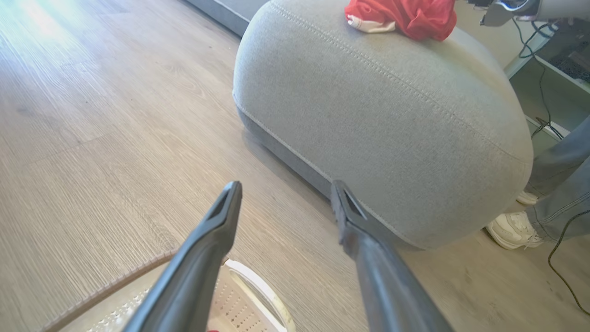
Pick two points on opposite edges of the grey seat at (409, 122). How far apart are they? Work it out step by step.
Real size ≈ 52.6 cm
Opposite edges: (247, 28), (523, 188)
Apparent size = √((523 − 247)² + (188 − 28)²) = 319 px
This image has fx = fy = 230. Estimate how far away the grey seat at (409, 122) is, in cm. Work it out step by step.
Depth = focal length × real size ÷ apparent size = 230 × 52.6 ÷ 319 = 37.9 cm
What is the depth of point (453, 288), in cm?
52.0
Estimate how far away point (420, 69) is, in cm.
34.1
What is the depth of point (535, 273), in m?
0.655
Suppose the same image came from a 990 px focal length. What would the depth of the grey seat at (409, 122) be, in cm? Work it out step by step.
Depth = focal length × real size ÷ apparent size = 990 × 52.6 ÷ 319 = 163.2 cm
